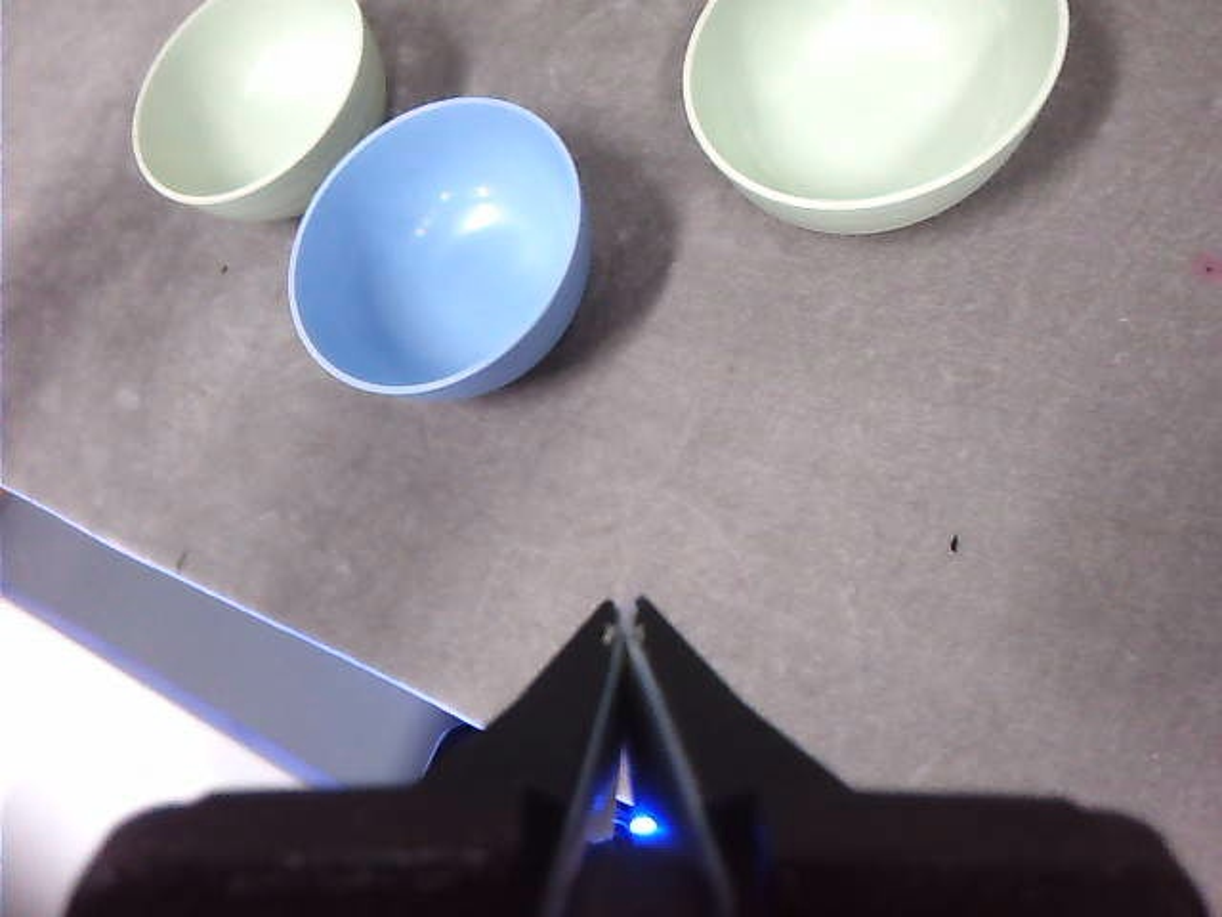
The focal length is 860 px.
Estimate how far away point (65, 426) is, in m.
0.471
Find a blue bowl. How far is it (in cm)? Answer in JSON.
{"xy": [436, 247], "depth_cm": 41.8}
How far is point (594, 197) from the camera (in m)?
0.406
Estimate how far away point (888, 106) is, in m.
0.366
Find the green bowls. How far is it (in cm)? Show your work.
Position in the image: (258, 100)
Opposite edges: (134, 110), (384, 110)
Apparent size = 384 - 134 = 250 px
Actual size ≈ 13.2 cm
Depth = focal length × actual size / apparent size = 860 × 13.2 / 250 = 45.4 cm
